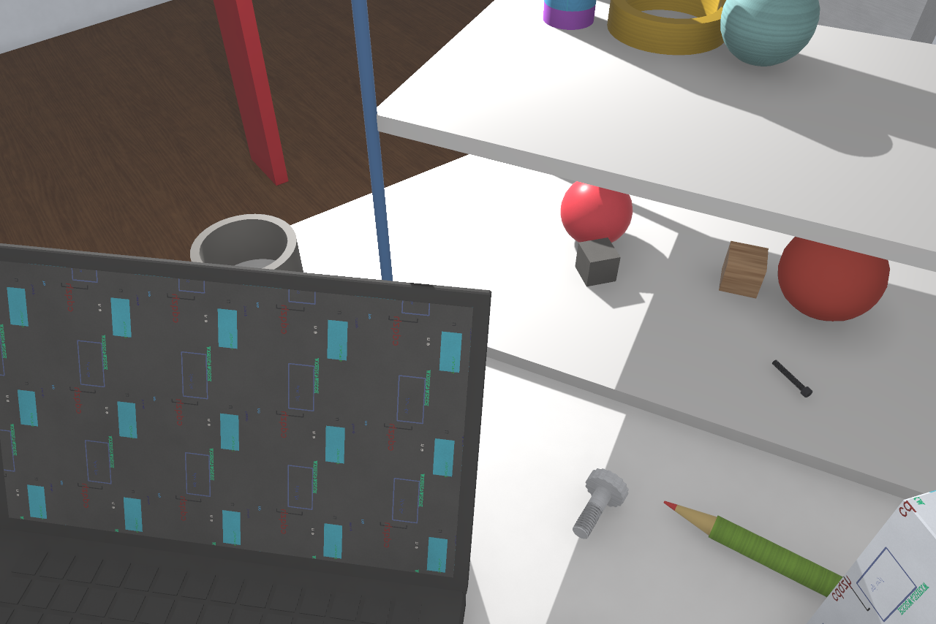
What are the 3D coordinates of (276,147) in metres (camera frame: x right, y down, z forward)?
(-0.590, -0.509, 2.260)

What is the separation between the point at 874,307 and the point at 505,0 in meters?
0.420

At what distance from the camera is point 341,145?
2517 mm

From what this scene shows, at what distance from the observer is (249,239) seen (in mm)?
688

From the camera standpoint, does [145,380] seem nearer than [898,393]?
Yes

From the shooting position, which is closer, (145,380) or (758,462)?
(145,380)

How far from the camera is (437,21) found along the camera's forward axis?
3250mm

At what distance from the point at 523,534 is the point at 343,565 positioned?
0.122 metres

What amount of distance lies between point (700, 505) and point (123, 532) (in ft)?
1.279

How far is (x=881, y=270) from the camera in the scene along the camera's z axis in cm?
58.0

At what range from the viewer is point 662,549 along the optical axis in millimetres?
492

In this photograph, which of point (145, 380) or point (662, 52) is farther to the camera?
point (662, 52)

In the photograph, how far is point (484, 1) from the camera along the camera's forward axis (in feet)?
11.203

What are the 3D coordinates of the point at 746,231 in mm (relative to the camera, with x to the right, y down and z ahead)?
(273, -79, 718)

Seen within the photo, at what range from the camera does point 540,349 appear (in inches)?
23.81

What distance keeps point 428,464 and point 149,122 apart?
8.452ft

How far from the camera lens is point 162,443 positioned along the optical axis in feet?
1.496

